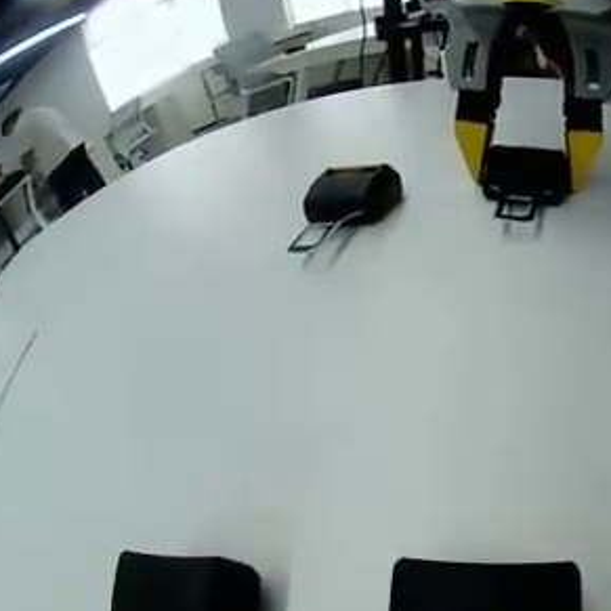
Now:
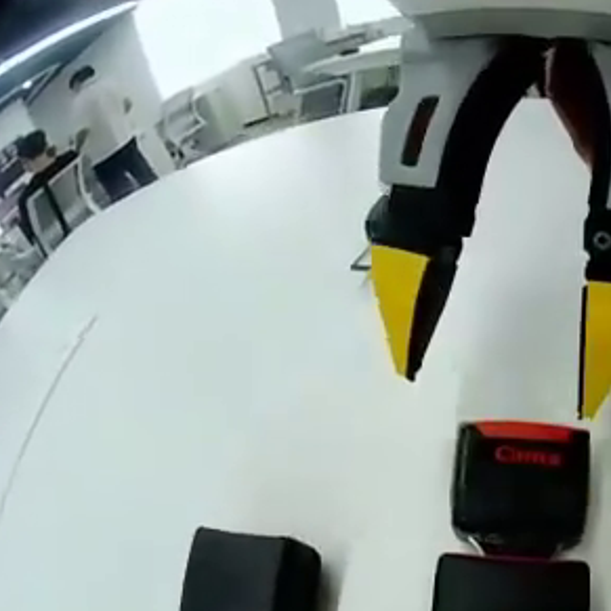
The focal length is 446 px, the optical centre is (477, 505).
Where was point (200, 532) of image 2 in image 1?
[124, 556]
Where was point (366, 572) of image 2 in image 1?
[310, 588]
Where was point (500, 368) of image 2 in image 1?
[456, 347]
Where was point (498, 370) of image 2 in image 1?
[454, 349]
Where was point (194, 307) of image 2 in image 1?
[134, 310]
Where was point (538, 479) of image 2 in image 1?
moved
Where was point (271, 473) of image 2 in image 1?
[208, 480]
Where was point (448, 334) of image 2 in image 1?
[397, 315]
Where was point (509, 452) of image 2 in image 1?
moved
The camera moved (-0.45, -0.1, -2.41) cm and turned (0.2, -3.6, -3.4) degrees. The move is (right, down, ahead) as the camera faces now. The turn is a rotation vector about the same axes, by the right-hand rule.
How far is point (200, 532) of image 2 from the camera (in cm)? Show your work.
Match in image 1: (124, 556)
Lens distortion: too large to triangulate
Estimated depth ≈ 14.8 cm
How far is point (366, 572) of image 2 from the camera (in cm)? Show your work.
Match in image 1: (310, 588)
Lens distortion: too large to triangulate
Estimated depth ≈ 16.9 cm
